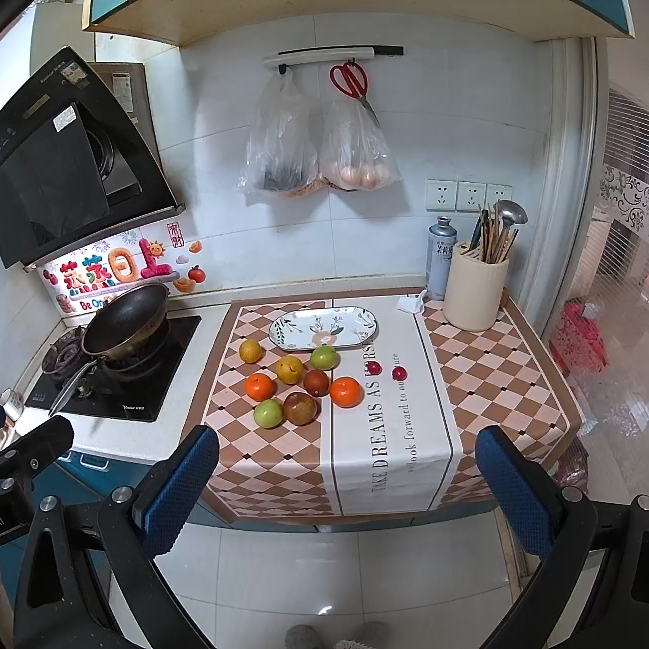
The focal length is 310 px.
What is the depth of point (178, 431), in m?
0.589
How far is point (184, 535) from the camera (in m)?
1.020
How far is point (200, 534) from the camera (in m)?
1.034
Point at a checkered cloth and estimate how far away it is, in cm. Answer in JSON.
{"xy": [494, 382], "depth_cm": 64.3}
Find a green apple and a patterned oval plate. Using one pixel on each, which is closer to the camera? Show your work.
Green apple: pixel (325, 357), depth ≈ 68.1 cm
Patterned oval plate: pixel (339, 325), depth ≈ 81.6 cm
Depths: 68.1 < 81.6
Answer: green apple
